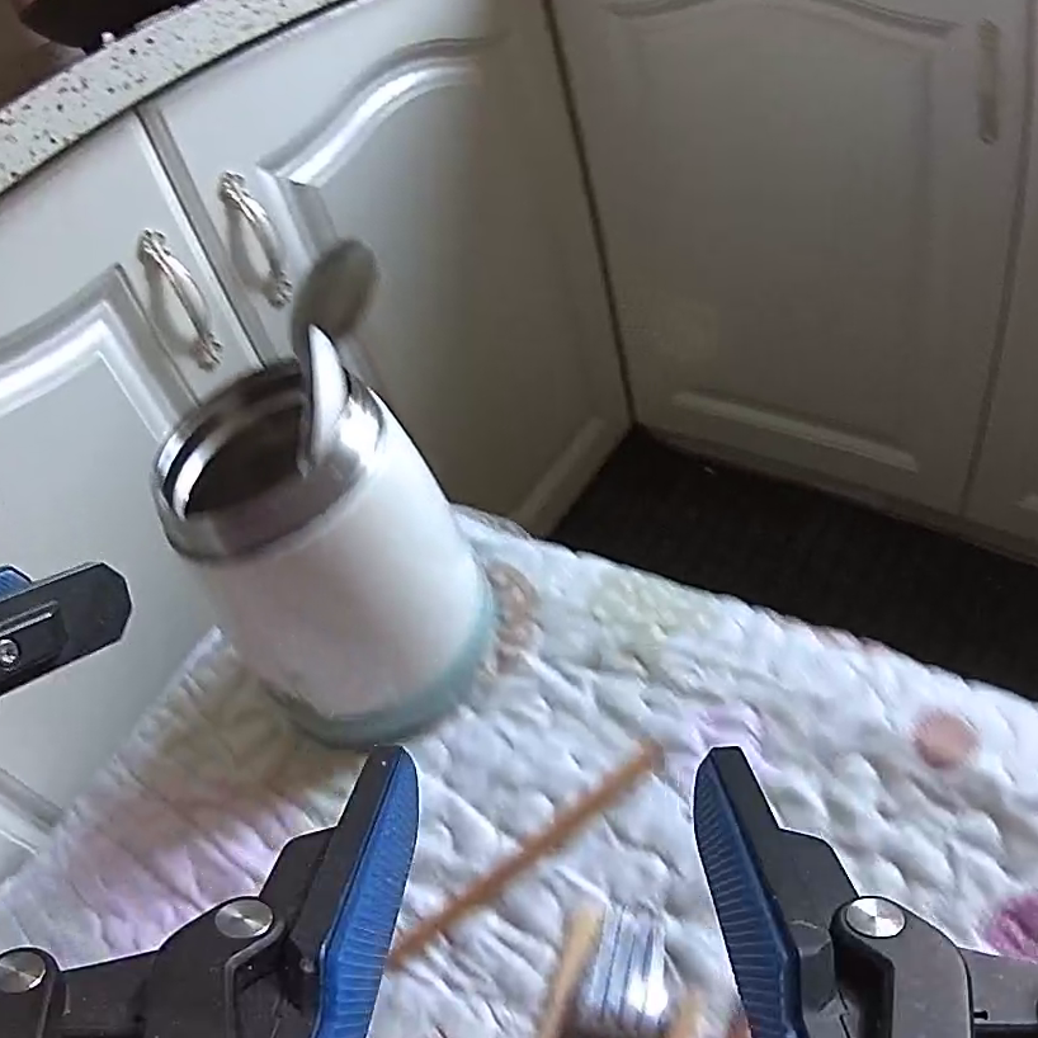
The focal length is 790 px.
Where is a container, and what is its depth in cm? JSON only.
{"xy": [343, 571], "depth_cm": 24.4}
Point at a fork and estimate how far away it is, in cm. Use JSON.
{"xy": [624, 995], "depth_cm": 22.5}
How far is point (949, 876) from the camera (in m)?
0.22
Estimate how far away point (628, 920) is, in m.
0.24
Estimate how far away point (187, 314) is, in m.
0.45
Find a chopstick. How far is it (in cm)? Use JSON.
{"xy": [583, 926], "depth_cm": 24.2}
